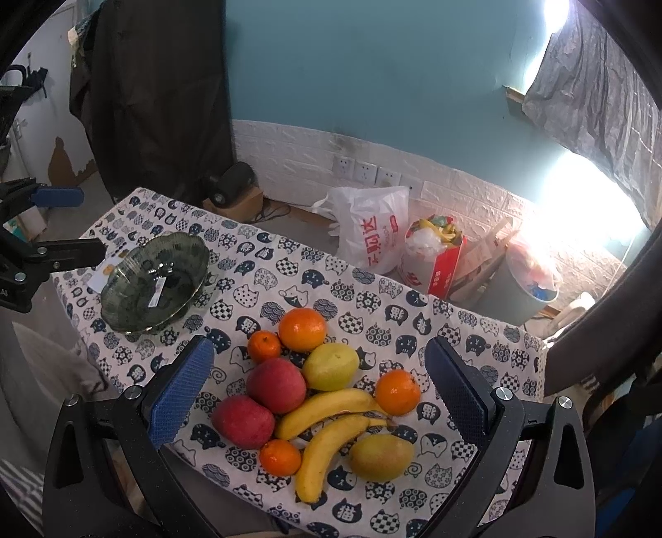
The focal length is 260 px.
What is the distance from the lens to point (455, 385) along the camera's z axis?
0.08 meters

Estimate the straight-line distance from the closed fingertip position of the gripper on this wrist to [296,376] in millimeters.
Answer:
182

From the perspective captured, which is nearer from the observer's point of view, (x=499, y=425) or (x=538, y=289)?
(x=499, y=425)

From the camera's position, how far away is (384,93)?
2.116 feet

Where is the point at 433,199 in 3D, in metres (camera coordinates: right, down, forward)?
(0.397, -0.240, 0.808)

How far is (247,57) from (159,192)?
0.64m

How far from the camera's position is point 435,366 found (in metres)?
0.10

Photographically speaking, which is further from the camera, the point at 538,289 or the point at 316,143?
the point at 316,143

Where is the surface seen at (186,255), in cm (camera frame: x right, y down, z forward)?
(-28.6, -2.6, 49.2)

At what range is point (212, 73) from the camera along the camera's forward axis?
721 millimetres

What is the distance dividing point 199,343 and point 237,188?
1046mm

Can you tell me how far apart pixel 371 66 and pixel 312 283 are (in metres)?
0.69

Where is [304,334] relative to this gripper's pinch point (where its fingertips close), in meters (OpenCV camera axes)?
(-0.022, 0.053, 0.204)

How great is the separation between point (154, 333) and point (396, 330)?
41.0cm

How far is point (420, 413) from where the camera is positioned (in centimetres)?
30.7

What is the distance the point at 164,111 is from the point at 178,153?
189 millimetres

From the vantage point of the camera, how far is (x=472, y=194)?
0.72m

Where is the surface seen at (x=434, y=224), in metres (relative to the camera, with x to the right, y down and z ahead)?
(0.368, -0.140, 0.756)

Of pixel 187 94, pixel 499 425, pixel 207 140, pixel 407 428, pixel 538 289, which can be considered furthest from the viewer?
pixel 207 140

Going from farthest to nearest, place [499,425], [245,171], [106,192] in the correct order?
1. [106,192]
2. [245,171]
3. [499,425]

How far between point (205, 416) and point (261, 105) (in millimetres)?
1032

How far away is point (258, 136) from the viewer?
0.96m

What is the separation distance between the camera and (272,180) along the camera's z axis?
109.8 centimetres

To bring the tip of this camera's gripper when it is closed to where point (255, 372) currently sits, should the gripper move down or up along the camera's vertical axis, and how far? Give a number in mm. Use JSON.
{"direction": "down", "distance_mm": 91}

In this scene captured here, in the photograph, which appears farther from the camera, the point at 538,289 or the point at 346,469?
the point at 538,289

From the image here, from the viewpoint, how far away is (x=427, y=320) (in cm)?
39.3

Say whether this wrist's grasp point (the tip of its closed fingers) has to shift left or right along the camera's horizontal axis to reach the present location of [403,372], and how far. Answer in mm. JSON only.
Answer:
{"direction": "right", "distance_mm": 108}
